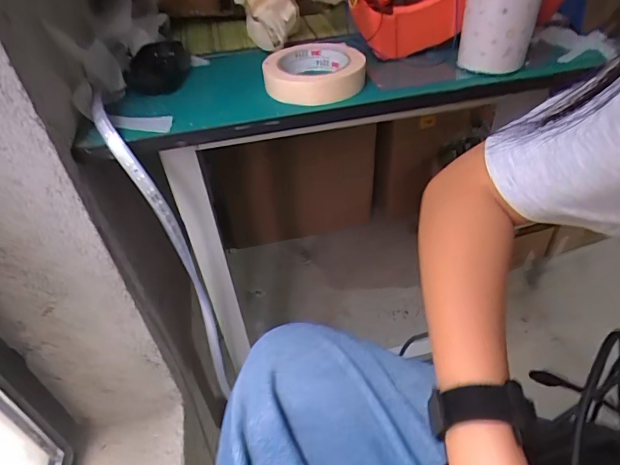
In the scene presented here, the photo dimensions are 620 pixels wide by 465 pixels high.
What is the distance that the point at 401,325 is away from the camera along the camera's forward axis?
1122mm

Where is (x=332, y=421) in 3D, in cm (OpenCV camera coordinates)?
(1.8, 15.3, 35.7)

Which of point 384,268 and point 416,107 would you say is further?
point 384,268

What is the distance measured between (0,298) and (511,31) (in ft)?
1.98

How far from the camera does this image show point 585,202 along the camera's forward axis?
268 mm

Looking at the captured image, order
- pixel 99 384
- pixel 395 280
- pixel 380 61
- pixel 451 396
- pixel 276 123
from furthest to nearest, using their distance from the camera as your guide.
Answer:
pixel 395 280, pixel 99 384, pixel 380 61, pixel 276 123, pixel 451 396

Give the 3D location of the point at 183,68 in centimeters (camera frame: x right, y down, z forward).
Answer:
(-15.8, -20.5, 55.1)

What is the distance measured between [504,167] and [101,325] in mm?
479

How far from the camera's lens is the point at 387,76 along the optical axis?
0.48 m

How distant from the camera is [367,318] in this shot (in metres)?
1.10

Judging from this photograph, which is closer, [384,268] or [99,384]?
[99,384]

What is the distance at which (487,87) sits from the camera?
474 mm

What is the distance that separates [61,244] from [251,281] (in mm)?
727

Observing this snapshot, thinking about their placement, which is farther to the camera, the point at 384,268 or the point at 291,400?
the point at 384,268

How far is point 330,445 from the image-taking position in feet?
1.16

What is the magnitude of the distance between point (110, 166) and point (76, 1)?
0.942ft

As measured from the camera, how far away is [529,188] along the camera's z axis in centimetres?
28.1

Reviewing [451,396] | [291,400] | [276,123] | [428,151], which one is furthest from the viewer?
[428,151]

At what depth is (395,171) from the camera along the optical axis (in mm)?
1330

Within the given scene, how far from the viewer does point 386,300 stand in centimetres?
112.6

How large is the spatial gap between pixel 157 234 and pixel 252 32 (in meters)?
0.29

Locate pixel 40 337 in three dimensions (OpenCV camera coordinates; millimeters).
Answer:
(-322, 125, 526)

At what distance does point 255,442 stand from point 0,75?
1.168 feet
